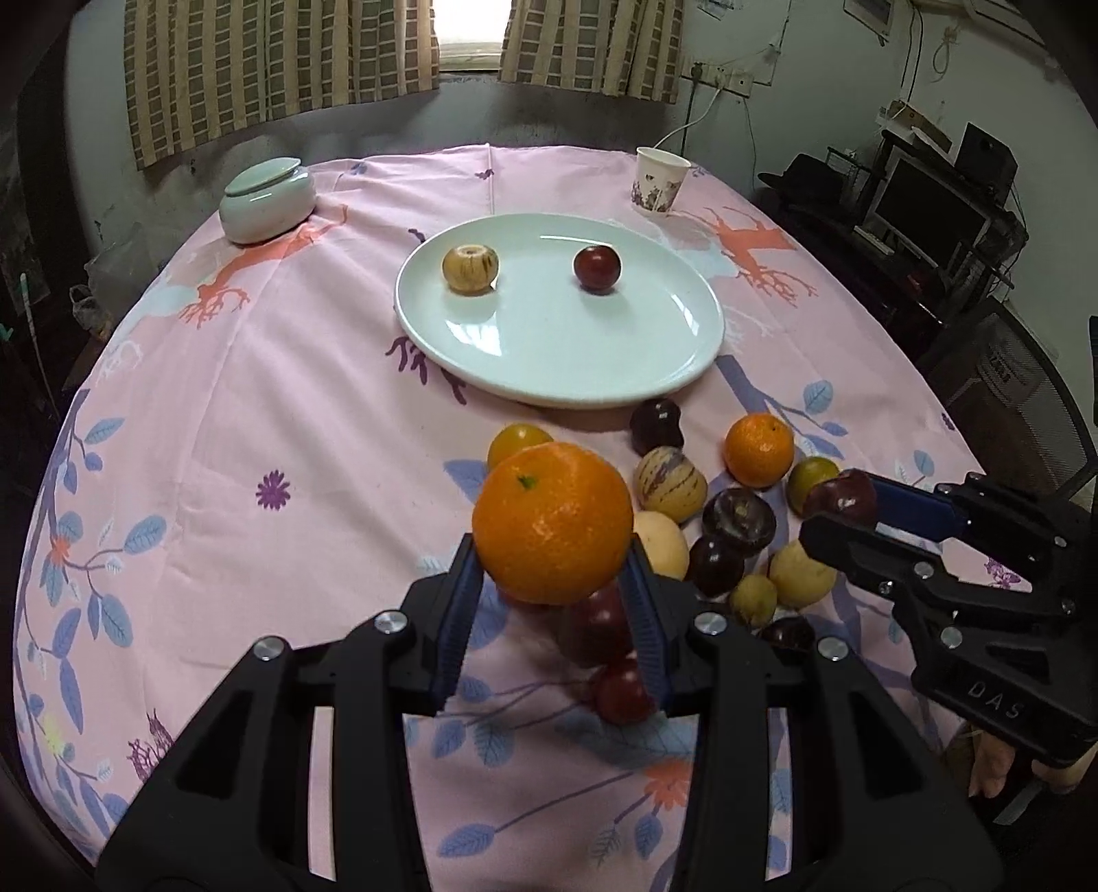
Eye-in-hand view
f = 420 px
Input: If the white jar and the yellow purple-streaked fruit @ (672, 487) swapped places, would the white jar look bigger to the camera afterward?
Output: Yes.
Input: A tray lid slides in from the camera's right side. Which is hidden first: the small red tomato @ (596, 264) or the white jar?
Output: The small red tomato.
Input: If you flipped this picture across its horizontal axis, on which side of the white jar would the small red tomato @ (596, 264) be: left or right?
Output: Right.
